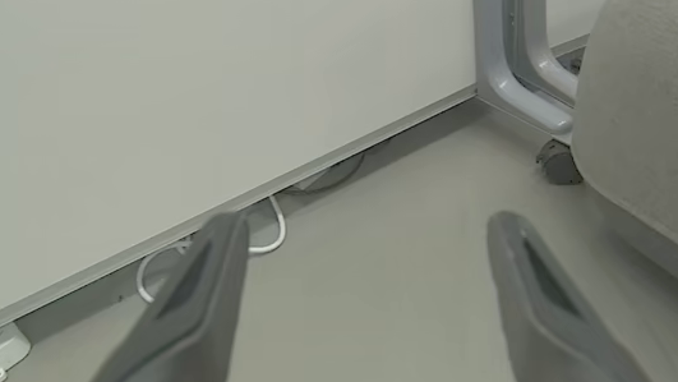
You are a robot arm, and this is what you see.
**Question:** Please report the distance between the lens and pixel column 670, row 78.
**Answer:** Approximately 47.3 centimetres

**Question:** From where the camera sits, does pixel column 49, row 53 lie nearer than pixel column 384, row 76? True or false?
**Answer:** True

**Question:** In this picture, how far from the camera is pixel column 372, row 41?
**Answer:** Approximately 74.7 centimetres

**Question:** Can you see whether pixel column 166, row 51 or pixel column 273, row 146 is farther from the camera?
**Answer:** Pixel column 273, row 146

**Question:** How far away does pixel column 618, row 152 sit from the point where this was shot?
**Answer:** Approximately 55.6 centimetres

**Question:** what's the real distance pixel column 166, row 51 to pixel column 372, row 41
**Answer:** Approximately 24.3 centimetres

